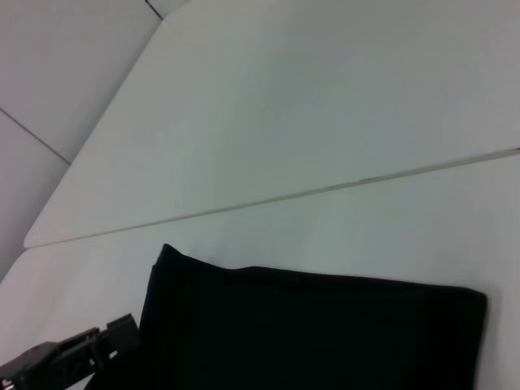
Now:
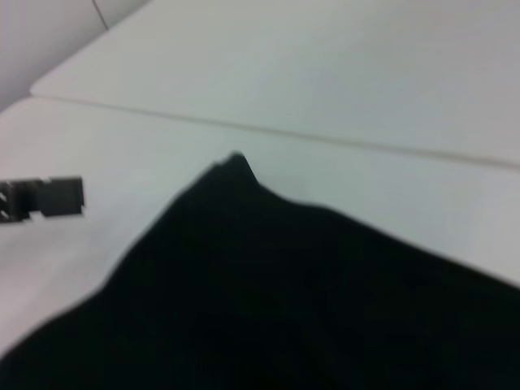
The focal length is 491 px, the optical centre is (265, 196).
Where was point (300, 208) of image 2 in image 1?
[238, 273]
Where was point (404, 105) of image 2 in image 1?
[296, 151]
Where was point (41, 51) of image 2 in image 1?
[22, 207]
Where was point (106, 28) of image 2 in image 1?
[68, 164]
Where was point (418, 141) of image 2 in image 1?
[311, 180]
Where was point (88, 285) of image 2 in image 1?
out of view
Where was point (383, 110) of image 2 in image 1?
[283, 161]
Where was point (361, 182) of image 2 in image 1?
[277, 232]
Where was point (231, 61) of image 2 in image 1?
[167, 158]
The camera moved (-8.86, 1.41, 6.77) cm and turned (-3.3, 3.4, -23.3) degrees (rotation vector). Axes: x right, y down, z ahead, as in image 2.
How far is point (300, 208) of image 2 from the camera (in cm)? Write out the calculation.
Same point in image 1: (238, 273)
Lens distortion: small
Without the rotation = (238, 273) rotated by (3.3, -3.4, 23.3) degrees = (187, 223)
Shift in x = 187 - 300 = -113 px
Pixels from centre = 187 - 265 = -78 px
Depth = (focal length * move right - pixels from centre * move ahead) / shift = (491 * (-8.86) - (-78) * 6.77) / (-113) = (-4350.26 - (-528.06)) / (-113) = -3822.2 / (-113) = 33.8 cm
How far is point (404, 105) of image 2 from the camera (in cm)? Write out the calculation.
Same point in image 1: (296, 151)
Lens distortion: small
Without the rotation = (296, 151) rotated by (3.3, -3.4, 23.3) degrees = (289, 133)
Shift in x = 289 - 404 = -115 px
Pixels from centre = 289 - 265 = 24 px
Depth = (focal length * move right - pixels from centre * move ahead) / shift = (491 * (-8.86) - 24 * 6.77) / (-115) = (-4350.26 - 162.48) / (-115) = -4512.74 / (-115) = 39.2 cm
